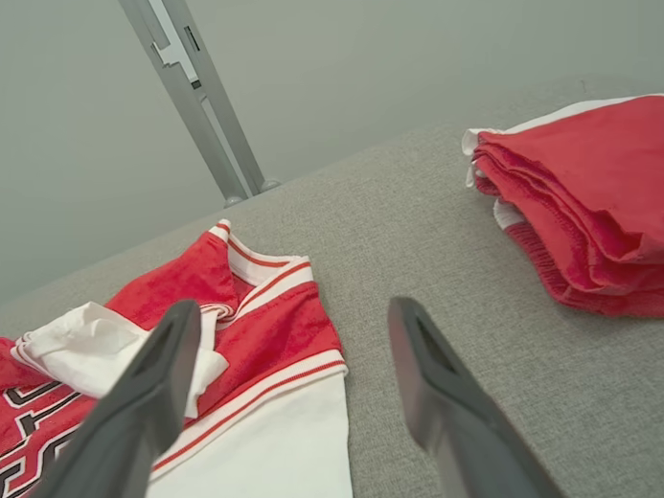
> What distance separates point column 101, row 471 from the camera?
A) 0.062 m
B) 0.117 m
A
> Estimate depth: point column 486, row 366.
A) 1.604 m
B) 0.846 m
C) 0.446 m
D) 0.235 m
D
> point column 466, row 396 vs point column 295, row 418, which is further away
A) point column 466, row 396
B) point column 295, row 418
B
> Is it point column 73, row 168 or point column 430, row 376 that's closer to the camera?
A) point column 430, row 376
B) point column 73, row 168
A
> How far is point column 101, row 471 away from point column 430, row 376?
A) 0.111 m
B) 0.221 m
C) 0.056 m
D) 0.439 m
C
